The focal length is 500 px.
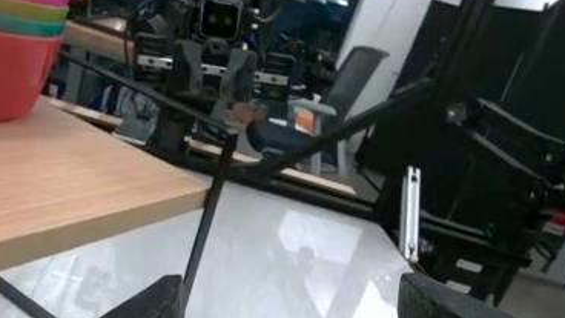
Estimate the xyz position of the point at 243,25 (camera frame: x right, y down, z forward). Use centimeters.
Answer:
(-4.7, -15.5, 59.9)

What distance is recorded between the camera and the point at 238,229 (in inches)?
23.85

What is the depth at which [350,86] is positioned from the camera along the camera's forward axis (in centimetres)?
272.7

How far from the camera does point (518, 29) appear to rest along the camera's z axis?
3.618 meters

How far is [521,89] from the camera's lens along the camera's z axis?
3211 millimetres

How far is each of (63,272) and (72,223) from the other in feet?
0.826

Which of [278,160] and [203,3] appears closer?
[203,3]

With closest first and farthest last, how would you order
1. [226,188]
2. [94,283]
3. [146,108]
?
[94,283]
[226,188]
[146,108]

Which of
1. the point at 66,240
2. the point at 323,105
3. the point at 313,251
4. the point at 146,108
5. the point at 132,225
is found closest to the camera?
the point at 66,240

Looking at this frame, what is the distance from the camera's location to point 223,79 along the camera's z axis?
1.934 feet

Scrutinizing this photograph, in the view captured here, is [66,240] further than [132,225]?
No

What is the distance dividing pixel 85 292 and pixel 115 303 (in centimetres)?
2.6

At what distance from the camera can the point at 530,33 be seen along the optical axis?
343.8 centimetres

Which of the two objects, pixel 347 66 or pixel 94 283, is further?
pixel 347 66

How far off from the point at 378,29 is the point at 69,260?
14.801ft

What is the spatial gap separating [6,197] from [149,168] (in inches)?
3.51

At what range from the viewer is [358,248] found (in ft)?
2.289

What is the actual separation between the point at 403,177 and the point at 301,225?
0.215 metres

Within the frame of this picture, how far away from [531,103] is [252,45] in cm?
290.3

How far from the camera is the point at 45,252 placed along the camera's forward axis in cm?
16.4

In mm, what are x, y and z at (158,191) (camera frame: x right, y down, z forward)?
(-58, 15, 231)

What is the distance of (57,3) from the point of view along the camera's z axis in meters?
0.241

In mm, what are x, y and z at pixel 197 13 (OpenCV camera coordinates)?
(-100, -168, 591)
